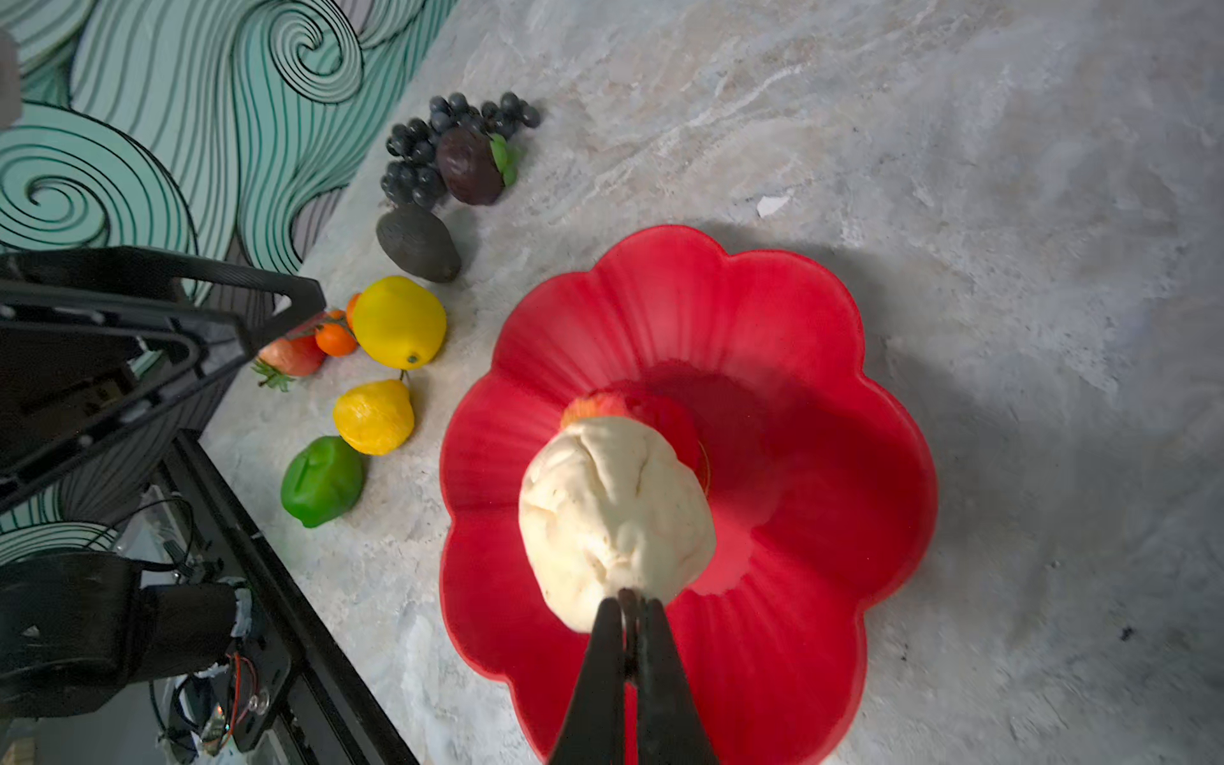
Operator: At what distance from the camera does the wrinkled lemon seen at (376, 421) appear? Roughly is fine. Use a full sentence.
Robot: Looking through the camera, the wrinkled lemon seen at (376, 421) is about 329 millimeters away.
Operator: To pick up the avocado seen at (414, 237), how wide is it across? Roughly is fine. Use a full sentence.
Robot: To fit around the avocado seen at (414, 237), the fingers should spread 53 millimeters.
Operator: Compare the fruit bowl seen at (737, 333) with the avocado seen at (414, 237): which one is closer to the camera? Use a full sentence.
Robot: Weighing the fruit bowl seen at (737, 333) against the avocado seen at (414, 237) for camera distance, the nearer is the fruit bowl.
